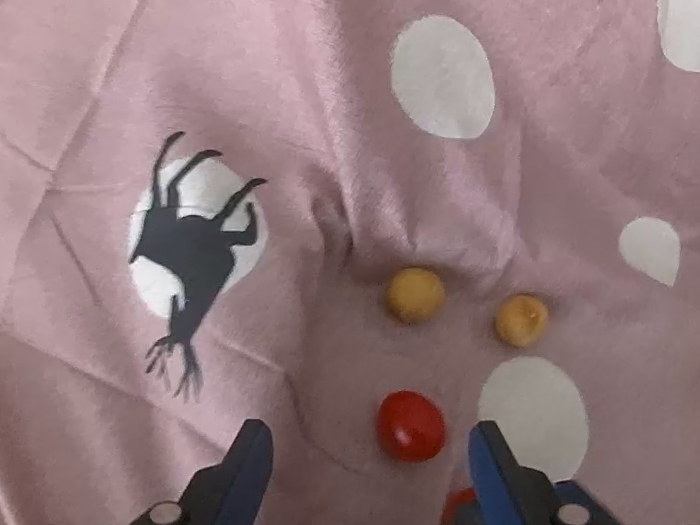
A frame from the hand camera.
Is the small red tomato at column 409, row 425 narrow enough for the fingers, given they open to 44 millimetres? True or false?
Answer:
true
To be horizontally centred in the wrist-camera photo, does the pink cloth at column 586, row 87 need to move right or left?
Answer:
left
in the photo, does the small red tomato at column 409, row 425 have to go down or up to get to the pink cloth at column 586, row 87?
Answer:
up
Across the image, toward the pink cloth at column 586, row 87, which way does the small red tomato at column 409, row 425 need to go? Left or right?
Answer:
right
